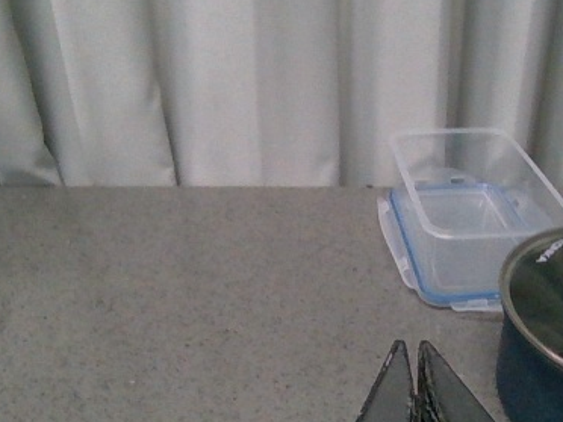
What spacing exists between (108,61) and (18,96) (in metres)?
0.115

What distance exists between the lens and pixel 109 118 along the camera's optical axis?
0.689 meters

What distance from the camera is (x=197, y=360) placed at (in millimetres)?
472

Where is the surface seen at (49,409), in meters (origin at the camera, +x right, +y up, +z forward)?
(-0.164, -0.141, 0.444)

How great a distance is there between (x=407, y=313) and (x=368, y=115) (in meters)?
0.261

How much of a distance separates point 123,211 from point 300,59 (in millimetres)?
258

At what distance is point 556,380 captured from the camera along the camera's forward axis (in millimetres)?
331

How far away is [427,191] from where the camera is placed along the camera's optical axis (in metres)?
0.682

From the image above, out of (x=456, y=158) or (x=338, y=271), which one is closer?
(x=338, y=271)

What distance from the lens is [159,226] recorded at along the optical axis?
65.9 centimetres

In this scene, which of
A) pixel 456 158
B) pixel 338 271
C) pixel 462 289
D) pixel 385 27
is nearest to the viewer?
pixel 462 289

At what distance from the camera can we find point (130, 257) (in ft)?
2.001

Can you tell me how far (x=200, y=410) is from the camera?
42.8 centimetres

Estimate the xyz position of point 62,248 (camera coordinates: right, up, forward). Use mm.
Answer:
(-219, -39, 634)

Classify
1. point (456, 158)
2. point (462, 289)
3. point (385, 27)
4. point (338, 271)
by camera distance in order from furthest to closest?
point (456, 158), point (385, 27), point (338, 271), point (462, 289)

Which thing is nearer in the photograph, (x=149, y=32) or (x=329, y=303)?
(x=329, y=303)

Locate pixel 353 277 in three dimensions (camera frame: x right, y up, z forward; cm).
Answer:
(6.7, -6.1, 55.1)

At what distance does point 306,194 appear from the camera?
27.71 inches

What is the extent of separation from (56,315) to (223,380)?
0.177m

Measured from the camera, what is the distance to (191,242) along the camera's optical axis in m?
0.627

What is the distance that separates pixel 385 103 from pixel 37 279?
39.3cm

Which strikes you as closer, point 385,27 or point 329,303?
point 329,303

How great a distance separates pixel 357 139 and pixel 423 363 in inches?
24.17
